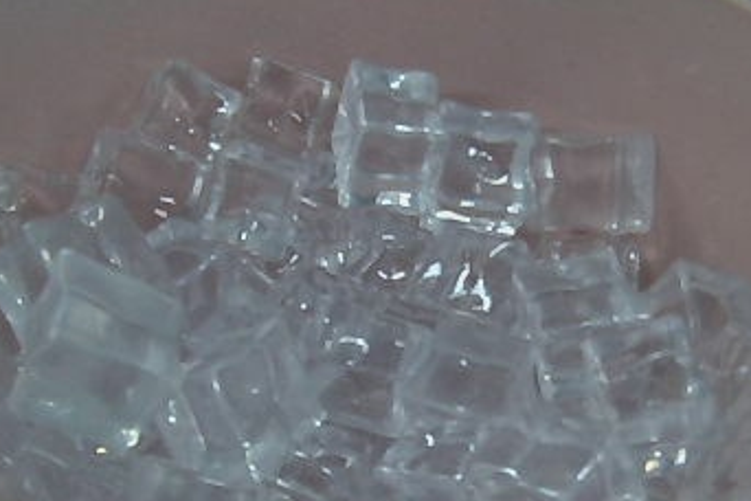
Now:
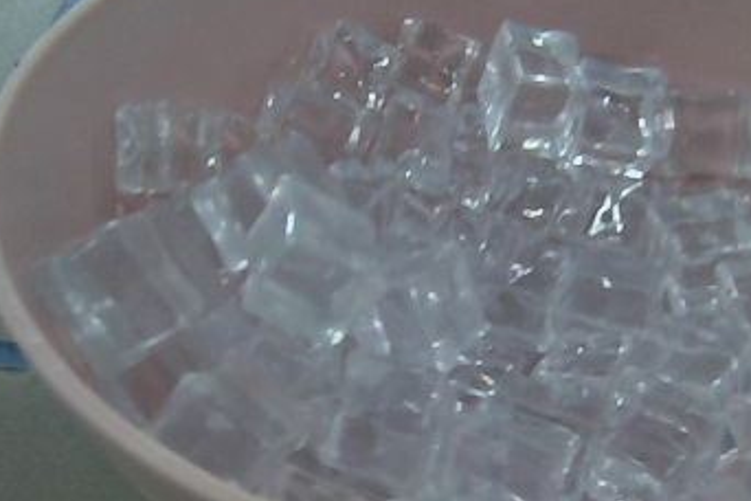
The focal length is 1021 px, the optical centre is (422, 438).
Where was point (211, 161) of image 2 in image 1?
[0, 229]
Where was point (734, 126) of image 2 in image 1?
[612, 176]
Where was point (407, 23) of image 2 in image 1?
[255, 61]
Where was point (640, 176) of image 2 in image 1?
[512, 233]
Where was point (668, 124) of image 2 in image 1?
[545, 173]
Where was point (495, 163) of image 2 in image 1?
[353, 218]
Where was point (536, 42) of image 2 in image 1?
[393, 85]
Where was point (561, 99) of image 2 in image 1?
[419, 149]
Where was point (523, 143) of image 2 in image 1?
[376, 199]
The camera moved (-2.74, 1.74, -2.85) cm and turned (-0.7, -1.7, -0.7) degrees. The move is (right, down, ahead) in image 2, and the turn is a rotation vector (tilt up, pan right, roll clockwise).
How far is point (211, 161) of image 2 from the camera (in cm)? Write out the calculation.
Same point in image 1: (0, 229)
Lens distortion: small
Corrected for the turn = (0, 229) rotated by (0.7, 1.7, 0.7) degrees = (37, 214)
Disparity in x = 37 - 211 = -174 px
Pixels from centre = 37 - 422 = -385 px
Depth = (focal length · move right - pixels from centre · move ahead) / disparity = (1021 · (-2.74) - (-385) · (-2.85)) / (-174) = (-2797.54 - 1097.25) / (-174) = -3894.79 / (-174) = 22.4 cm
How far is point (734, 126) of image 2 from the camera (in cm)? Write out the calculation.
Same point in image 1: (612, 176)
Lens distortion: small
Corrected for the turn = (612, 176) rotated by (0.7, 1.7, 0.7) degrees = (647, 164)
Disparity in x = 647 - 734 = -87 px
Pixels from centre = 647 - 422 = 225 px
Depth = (focal length · move right - pixels from centre · move ahead) / disparity = (1021 · (-2.74) - 225 · (-2.85)) / (-87) = (-2797.54 - (-641.25)) / (-87) = -2156.29 / (-87) = 24.8 cm
